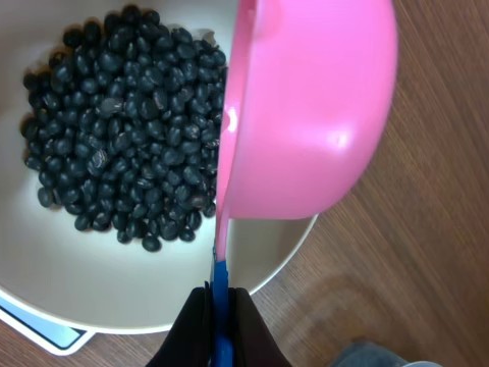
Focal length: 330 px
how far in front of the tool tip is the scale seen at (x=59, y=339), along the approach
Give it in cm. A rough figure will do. 8 centimetres
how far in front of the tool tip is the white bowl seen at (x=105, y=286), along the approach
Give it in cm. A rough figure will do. 5 centimetres
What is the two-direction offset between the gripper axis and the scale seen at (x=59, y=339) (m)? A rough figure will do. left: 0.11 metres; down: 0.11 metres
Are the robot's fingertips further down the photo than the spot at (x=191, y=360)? no
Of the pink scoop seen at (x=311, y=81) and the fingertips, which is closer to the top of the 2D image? the pink scoop seen at (x=311, y=81)
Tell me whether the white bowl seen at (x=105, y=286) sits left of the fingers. yes
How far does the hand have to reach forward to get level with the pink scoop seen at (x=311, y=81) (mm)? 14 millimetres
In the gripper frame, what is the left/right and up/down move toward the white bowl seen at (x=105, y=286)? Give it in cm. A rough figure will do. left: 6 centimetres; down: 4 centimetres
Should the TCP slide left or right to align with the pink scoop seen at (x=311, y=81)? right
